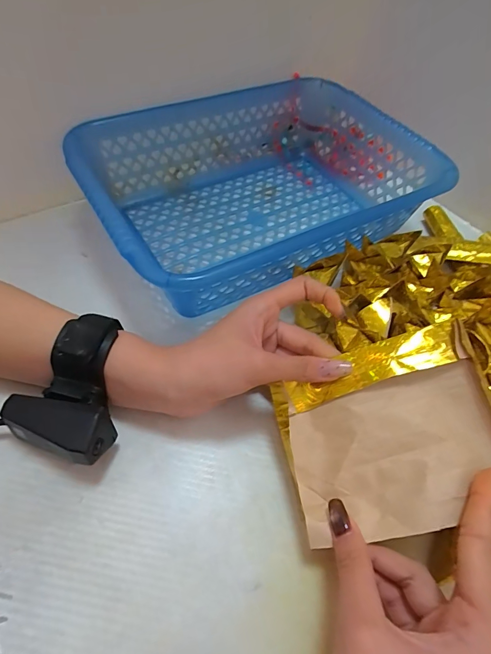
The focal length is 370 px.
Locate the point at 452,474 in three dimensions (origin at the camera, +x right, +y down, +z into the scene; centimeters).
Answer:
(12.1, 8.6, 21.8)

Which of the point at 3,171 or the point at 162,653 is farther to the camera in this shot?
the point at 3,171

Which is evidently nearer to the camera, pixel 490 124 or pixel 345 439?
pixel 345 439

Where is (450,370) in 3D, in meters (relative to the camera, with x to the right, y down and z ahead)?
(0.130, 0.027, 0.235)

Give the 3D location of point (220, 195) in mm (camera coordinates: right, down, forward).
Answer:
(-30, -157, 443)

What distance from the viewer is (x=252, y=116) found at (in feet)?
1.447

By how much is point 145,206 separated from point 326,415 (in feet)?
1.011

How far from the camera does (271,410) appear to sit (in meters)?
0.295

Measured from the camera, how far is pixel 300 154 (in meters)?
0.495

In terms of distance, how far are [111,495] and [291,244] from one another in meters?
0.220

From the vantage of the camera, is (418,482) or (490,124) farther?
(490,124)

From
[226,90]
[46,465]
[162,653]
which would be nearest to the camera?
[162,653]

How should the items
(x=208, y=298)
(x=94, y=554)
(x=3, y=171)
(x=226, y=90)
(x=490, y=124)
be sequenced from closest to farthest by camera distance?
1. (x=94, y=554)
2. (x=208, y=298)
3. (x=3, y=171)
4. (x=226, y=90)
5. (x=490, y=124)

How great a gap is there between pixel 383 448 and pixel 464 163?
1.590 ft

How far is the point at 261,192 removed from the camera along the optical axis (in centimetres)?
45.0

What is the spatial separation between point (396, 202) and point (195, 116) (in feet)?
0.777

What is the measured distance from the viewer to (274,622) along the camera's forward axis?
0.217 meters

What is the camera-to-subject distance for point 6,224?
38.7 cm

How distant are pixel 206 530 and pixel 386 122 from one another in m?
0.438

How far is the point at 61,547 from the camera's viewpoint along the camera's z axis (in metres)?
0.230

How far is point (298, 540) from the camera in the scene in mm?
243

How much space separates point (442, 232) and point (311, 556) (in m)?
0.362

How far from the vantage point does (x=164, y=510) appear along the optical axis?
0.819 ft
